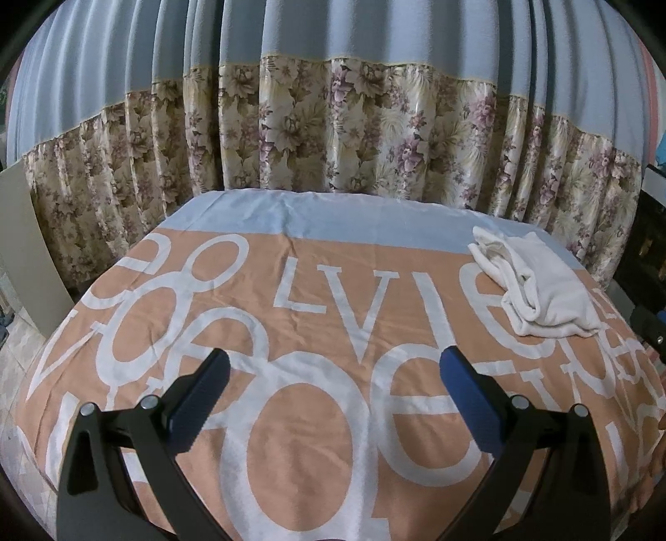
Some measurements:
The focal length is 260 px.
**Question:** Which is more close to camera, the spot at (340, 463) or the spot at (318, 414)?
**Answer:** the spot at (340, 463)

**Question:** ok so the spot at (431, 249) and the spot at (163, 445), which one is further away from the camera in this shot
**Answer:** the spot at (431, 249)

**Question:** Need the camera-distance difference: the spot at (392, 280) minus the spot at (354, 359). [centimetres]
**Answer:** around 11.0 centimeters

